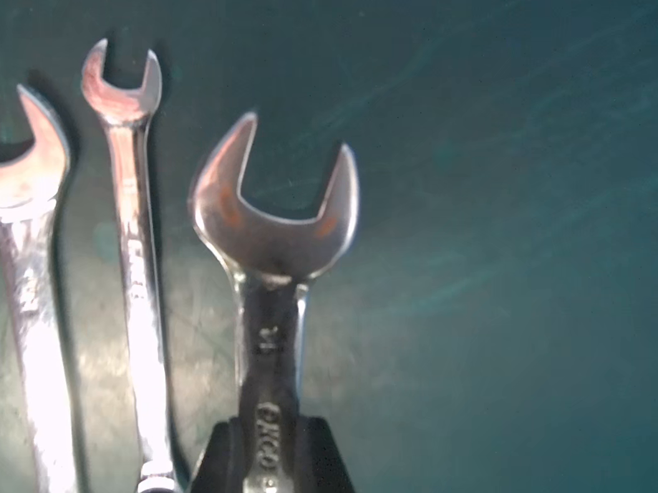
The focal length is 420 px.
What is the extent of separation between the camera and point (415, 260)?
14.8 cm

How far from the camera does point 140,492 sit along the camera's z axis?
0.14m

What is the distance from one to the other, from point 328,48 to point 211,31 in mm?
35

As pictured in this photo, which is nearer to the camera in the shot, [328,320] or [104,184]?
[104,184]

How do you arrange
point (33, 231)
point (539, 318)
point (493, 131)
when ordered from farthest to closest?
1. point (539, 318)
2. point (493, 131)
3. point (33, 231)

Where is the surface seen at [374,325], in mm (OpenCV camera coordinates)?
(14, 25, 150)

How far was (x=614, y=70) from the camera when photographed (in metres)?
0.15

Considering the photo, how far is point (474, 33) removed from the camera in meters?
0.13

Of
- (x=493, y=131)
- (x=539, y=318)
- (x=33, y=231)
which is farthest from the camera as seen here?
(x=539, y=318)

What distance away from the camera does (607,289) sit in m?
0.17

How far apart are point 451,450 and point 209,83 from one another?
0.486ft

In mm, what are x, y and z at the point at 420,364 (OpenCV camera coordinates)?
(30, 38, 158)

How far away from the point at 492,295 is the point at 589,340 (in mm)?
42

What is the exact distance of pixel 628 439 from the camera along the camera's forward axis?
187 mm

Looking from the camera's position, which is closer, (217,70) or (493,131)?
(217,70)

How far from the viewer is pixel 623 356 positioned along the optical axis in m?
0.18

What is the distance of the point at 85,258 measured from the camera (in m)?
0.12

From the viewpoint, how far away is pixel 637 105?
154mm

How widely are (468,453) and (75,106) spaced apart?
176 millimetres

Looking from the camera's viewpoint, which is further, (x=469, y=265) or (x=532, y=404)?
(x=532, y=404)

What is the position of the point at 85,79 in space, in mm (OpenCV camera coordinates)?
(-69, -45, 107)

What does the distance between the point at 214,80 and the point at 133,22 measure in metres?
0.03

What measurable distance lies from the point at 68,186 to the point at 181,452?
93 mm
